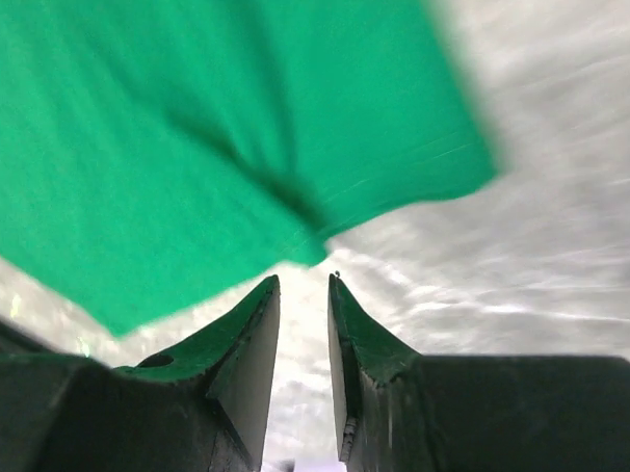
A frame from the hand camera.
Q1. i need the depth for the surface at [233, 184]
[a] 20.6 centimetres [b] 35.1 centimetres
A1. [a] 20.6 centimetres

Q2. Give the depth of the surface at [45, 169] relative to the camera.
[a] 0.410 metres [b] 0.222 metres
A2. [b] 0.222 metres

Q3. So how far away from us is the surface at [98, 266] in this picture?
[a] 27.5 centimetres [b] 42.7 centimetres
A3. [a] 27.5 centimetres

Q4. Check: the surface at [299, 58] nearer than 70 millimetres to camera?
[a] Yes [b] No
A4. [b] No

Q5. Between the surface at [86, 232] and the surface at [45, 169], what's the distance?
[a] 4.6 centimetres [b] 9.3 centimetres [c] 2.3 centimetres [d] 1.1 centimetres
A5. [a] 4.6 centimetres

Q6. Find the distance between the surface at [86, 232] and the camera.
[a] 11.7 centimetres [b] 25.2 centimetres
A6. [b] 25.2 centimetres

